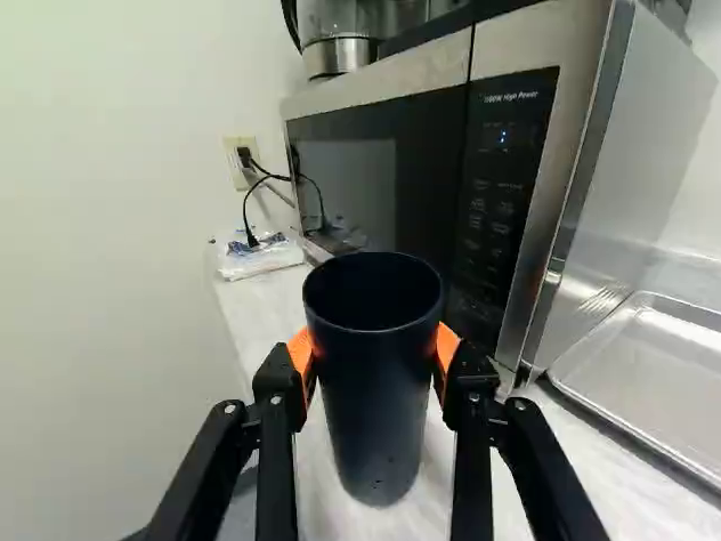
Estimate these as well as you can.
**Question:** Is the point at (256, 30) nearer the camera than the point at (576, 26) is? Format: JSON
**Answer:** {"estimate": false}

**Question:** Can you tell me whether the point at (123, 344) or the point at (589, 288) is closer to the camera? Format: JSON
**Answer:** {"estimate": "point at (589, 288)"}

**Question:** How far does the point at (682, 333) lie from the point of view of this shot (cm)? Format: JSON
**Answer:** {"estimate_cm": 34.1}

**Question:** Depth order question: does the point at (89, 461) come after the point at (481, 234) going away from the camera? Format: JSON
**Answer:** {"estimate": true}

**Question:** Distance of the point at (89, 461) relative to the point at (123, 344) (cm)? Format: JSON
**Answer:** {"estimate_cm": 35.0}

